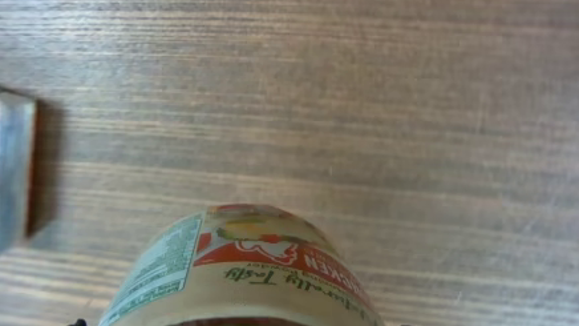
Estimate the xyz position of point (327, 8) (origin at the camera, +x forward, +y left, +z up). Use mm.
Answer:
(167, -14, 57)

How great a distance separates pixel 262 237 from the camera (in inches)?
3.59

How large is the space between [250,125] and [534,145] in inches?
4.28

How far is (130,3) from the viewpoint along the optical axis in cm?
17.1

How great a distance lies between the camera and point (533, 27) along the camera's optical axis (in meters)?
0.164

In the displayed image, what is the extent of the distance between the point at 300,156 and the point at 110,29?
9.4cm

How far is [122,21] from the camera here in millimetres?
173

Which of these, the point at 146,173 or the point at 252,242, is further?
the point at 146,173

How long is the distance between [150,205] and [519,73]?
156 millimetres

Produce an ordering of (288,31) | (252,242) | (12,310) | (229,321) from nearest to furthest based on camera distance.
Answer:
(229,321) → (252,242) → (288,31) → (12,310)

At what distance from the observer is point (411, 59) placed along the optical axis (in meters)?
0.169

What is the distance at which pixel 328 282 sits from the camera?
83 millimetres

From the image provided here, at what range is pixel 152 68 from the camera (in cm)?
17.6

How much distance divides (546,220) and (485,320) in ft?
0.160

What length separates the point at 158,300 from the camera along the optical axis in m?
0.073

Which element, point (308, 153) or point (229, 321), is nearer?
point (229, 321)

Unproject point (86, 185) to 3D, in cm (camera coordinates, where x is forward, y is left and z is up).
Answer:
(19.0, 9.4, -1.0)

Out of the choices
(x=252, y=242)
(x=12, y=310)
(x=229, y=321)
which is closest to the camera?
(x=229, y=321)

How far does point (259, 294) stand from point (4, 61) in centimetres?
17.6

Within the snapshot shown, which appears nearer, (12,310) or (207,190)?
(207,190)

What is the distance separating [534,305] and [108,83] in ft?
0.663

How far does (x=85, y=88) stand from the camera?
0.180 m

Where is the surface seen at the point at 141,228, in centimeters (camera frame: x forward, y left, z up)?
(19.3, 6.9, -3.0)
